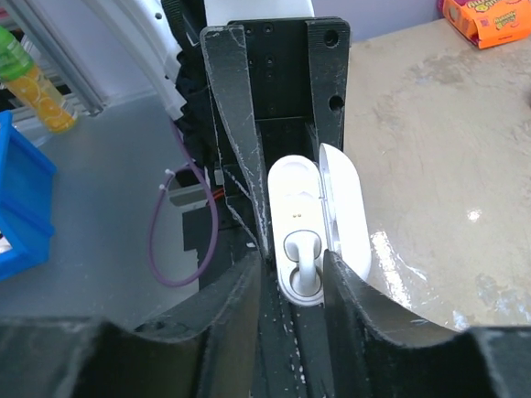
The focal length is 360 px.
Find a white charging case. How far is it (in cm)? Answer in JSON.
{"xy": [319, 200], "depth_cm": 15.8}
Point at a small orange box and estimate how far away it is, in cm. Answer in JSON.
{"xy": [499, 17], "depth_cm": 59.9}
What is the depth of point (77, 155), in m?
0.640
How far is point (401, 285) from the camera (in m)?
0.423
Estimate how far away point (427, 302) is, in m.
0.408
